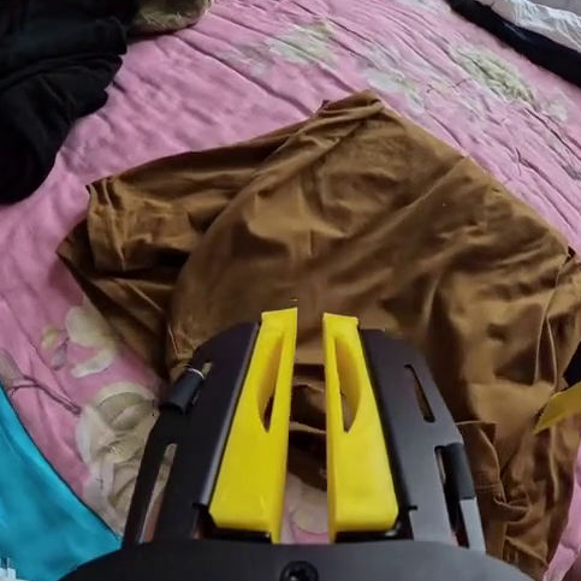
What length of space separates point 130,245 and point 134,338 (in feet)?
0.217

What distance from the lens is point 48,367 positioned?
21.1 cm

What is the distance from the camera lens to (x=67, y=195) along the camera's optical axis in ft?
0.870

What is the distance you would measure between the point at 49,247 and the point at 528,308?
1.293 feet

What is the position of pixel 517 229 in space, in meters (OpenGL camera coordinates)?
(0.198, 0.057, -0.253)

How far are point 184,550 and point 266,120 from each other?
1.165ft

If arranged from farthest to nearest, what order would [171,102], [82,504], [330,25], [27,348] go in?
[330,25] > [171,102] > [27,348] > [82,504]

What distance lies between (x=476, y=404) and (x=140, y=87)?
451 mm

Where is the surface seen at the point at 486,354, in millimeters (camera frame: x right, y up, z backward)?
(141, -45, -215)

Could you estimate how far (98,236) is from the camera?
0.221 metres

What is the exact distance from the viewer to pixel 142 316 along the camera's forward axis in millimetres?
228

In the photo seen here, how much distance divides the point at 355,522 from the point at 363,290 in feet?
0.669

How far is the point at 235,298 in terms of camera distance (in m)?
0.228

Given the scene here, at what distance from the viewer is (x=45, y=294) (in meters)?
0.230

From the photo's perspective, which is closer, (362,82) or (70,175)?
(70,175)

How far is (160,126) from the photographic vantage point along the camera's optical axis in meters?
0.306

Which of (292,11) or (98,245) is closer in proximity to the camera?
(98,245)

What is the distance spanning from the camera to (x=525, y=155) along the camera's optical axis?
0.388m

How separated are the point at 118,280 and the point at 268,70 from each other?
1.002ft

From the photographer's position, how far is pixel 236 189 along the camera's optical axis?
266 millimetres

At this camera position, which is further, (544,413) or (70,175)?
(70,175)

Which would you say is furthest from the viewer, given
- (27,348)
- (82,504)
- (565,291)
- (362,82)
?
(362,82)

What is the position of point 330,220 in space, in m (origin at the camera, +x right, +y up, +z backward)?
(0.031, 0.055, -0.262)
